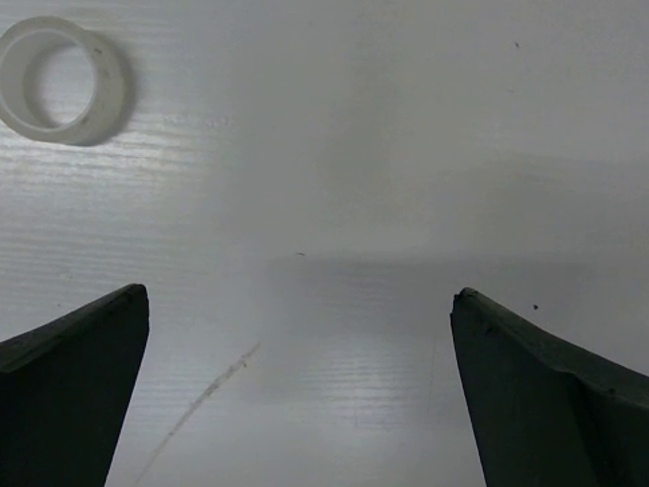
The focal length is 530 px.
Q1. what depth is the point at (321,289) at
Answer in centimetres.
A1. 24.3 centimetres

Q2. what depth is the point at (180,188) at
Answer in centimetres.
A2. 23.4 centimetres

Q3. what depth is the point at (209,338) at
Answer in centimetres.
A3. 24.4 centimetres

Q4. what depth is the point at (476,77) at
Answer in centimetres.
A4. 23.4 centimetres

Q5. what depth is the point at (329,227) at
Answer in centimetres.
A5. 23.9 centimetres

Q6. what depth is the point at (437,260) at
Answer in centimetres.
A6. 24.4 centimetres

